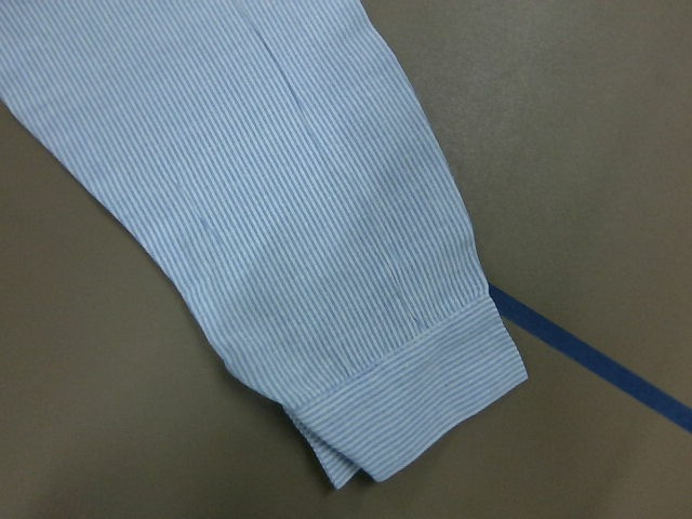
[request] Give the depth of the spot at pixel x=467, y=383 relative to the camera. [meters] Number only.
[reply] 0.219
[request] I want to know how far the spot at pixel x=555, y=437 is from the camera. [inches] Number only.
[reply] 8.7
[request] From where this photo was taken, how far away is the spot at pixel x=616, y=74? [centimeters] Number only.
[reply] 24.7
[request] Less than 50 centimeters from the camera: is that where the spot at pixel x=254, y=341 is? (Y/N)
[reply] Y
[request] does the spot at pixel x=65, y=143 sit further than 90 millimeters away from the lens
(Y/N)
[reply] Y
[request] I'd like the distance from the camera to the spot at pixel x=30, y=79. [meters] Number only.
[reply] 0.215
